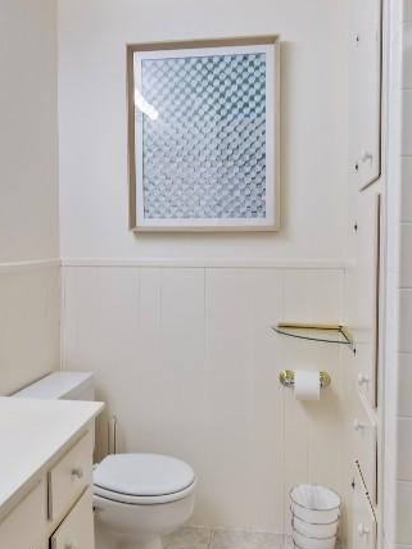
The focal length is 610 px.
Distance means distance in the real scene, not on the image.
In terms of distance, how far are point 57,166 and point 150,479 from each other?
1.43 m

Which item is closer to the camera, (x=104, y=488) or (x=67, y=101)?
(x=104, y=488)

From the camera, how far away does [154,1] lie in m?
2.71

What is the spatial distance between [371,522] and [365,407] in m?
0.36

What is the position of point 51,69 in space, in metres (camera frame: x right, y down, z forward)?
(-0.66, -0.86, 2.71)

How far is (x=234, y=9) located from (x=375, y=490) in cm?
199

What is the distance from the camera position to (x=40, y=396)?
2201 mm

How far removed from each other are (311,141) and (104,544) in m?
1.82

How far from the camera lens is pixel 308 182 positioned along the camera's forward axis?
2614mm

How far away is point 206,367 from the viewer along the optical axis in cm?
265

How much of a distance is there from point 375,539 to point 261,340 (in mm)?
1140

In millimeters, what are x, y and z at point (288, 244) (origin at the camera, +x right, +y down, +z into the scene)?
(342, -118, 2620)

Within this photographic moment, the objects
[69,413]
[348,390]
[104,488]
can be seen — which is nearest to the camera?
[69,413]

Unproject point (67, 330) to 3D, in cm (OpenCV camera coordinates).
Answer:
(-63, 26, 274)

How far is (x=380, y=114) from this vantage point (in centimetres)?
165

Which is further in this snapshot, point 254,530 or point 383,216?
point 254,530

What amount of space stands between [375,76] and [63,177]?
1.49 m

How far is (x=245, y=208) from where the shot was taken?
262 cm

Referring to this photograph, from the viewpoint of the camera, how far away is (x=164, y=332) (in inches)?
105

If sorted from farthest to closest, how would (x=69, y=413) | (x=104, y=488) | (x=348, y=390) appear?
(x=348, y=390), (x=104, y=488), (x=69, y=413)

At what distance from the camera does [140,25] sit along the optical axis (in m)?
2.72

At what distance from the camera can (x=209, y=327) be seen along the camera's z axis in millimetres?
2650

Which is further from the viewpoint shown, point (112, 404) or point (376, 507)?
point (112, 404)
